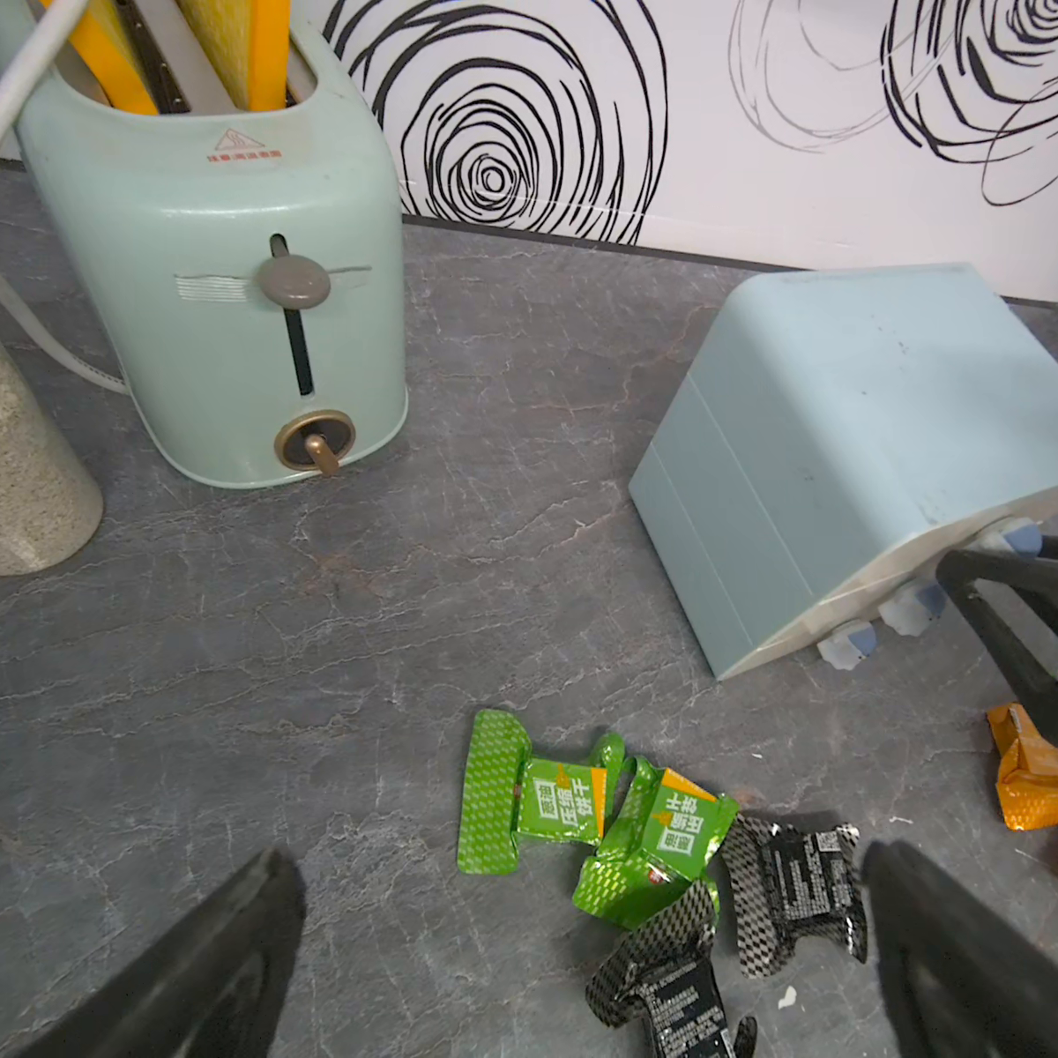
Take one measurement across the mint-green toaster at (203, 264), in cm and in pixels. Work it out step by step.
True size ≈ 12.5 cm
Opposite edges: (98, 313), (395, 177)
Size in the image = √((395 - 98)² + (313 - 177)²) = 327 px
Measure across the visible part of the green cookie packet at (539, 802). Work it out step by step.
True size ≈ 6.9 cm
Opposite edges: (463, 788), (606, 815)
Size in the image = √((606 - 463)² + (815 - 788)²) = 146 px
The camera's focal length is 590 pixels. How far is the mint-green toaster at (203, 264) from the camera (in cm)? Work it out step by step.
Distance = focal length · true size / size in the image = 590 · 12.5 / 327 = 22.6 cm
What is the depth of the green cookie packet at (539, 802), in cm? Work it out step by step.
Distance = focal length · true size / size in the image = 590 · 6.9 / 146 = 27.9 cm
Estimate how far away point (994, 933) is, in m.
0.070
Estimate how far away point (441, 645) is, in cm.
32.0
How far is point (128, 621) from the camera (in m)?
0.284
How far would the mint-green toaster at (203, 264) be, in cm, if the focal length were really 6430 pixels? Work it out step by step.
Distance = focal length · true size / size in the image = 6430 · 12.5 / 327 = 245.8 cm
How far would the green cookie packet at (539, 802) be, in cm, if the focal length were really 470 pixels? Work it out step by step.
Distance = focal length · true size / size in the image = 470 · 6.9 / 146 = 22.2 cm
